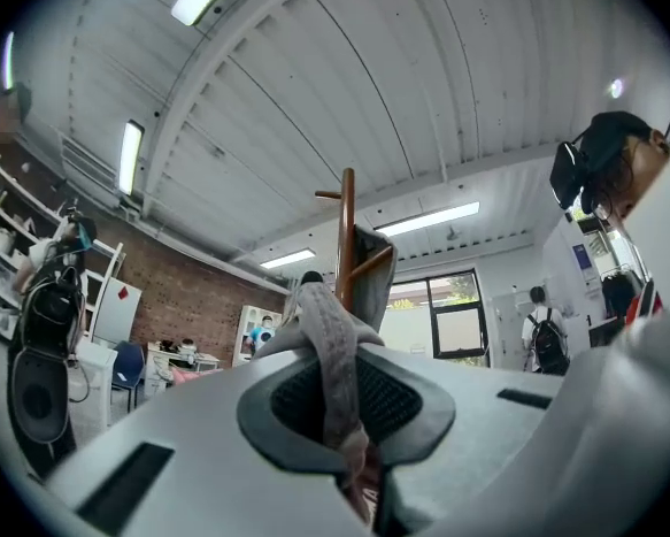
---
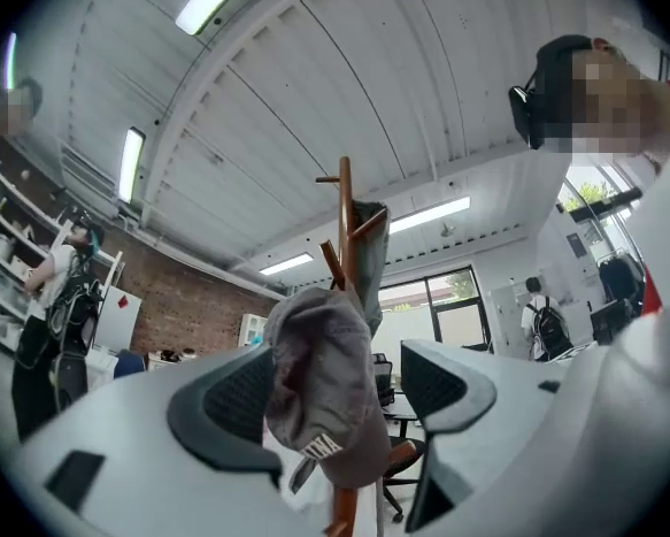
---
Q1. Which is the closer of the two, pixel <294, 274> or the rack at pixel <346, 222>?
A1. the rack at pixel <346, 222>

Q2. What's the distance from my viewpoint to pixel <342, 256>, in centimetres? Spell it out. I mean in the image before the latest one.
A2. thirty-one centimetres

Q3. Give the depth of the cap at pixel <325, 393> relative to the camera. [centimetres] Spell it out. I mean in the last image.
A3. sixteen centimetres

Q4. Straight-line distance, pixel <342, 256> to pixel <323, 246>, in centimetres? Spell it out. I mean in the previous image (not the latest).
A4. two hundred eighty-two centimetres

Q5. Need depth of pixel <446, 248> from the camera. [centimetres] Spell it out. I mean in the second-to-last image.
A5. two hundred eighty-three centimetres

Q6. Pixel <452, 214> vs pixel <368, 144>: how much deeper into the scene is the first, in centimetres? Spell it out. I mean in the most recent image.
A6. seventy-six centimetres

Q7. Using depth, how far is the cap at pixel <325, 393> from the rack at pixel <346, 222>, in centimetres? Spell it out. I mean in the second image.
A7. twenty-nine centimetres

